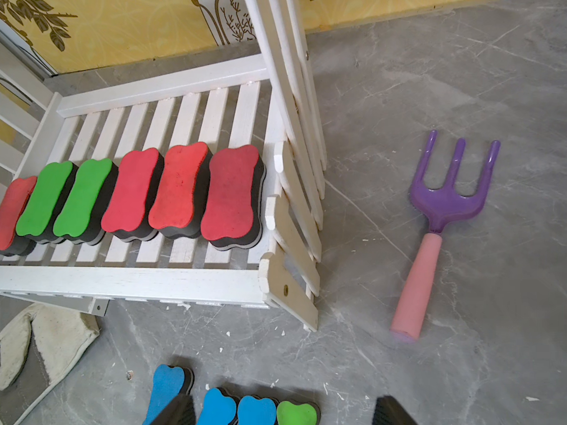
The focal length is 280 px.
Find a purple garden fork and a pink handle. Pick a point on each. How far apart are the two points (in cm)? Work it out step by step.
Purple garden fork: at (446, 207), depth ≈ 29.7 cm
Pink handle: at (410, 313), depth ≈ 25.9 cm
Difference in the image plane ≈ 11.1 cm
Depth difference = 29.7 - 25.9 = 3.8 cm
Straight-line distance = sqrt(difference in the image plane^2 + depth difference^2) = sqrt(11.1^2 + 3.8^2) = 11.7 cm
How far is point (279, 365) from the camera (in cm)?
29.7
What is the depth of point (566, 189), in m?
0.281
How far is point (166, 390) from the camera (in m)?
0.299
